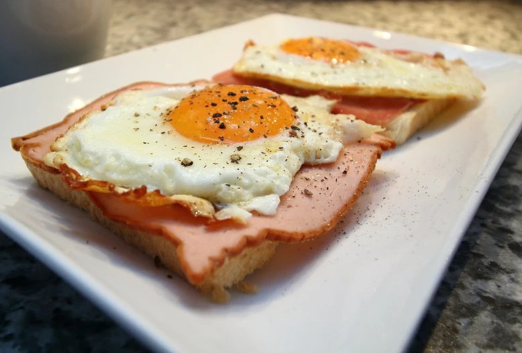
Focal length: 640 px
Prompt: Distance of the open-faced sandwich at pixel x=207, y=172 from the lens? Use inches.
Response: 8.1 in.

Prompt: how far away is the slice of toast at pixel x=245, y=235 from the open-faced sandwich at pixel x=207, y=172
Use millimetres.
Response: My estimate is 28 mm.

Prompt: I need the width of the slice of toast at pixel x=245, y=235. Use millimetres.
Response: Just about 96 mm.

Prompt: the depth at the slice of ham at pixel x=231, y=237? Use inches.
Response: I'd estimate 7.5 in.

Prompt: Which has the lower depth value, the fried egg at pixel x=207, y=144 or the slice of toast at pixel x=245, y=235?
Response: The slice of toast is nearer.

